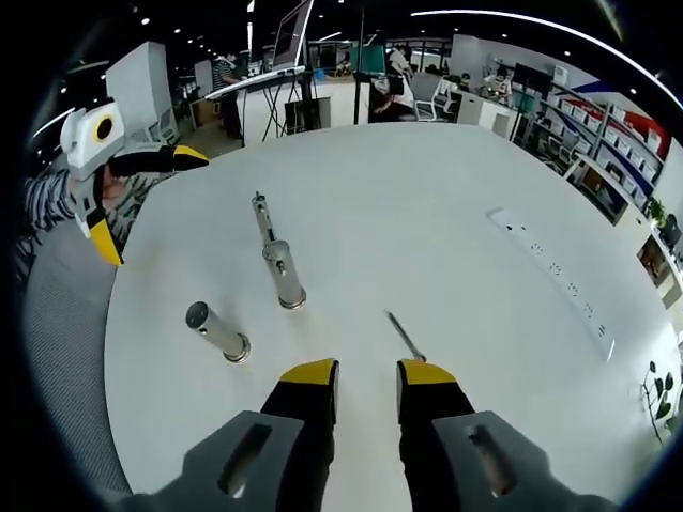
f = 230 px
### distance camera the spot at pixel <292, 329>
179 mm

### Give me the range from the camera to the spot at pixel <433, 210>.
286 mm

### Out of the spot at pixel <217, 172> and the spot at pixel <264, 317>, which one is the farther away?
The spot at pixel <217, 172>

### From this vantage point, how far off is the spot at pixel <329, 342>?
172 mm

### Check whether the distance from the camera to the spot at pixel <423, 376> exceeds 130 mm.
No

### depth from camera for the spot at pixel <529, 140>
2951 mm

